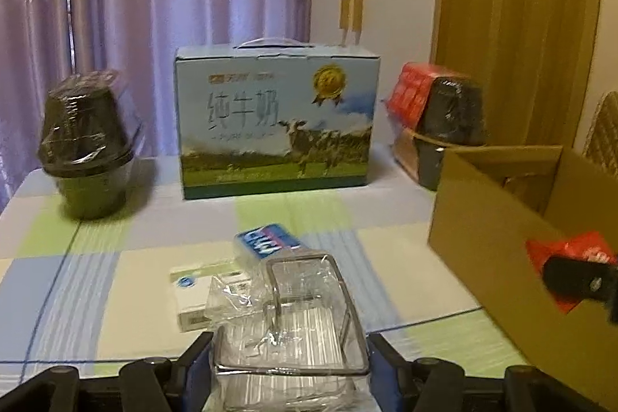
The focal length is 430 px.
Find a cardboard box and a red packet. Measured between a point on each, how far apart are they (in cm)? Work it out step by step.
Cardboard box: at (267, 117), depth: about 55.5 cm
Red packet: at (587, 247), depth: about 18.5 cm
Gap in the image plane: about 25.0 cm
Depth gap = 55.5 - 18.5 = 37.0 cm
Total distance = sqrt(gap in the image plane^2 + depth gap^2) = sqrt(25.0^2 + 37.0^2) = 44.7 cm
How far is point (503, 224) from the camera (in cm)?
37.4
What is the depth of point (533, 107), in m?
0.86
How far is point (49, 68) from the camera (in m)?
1.22
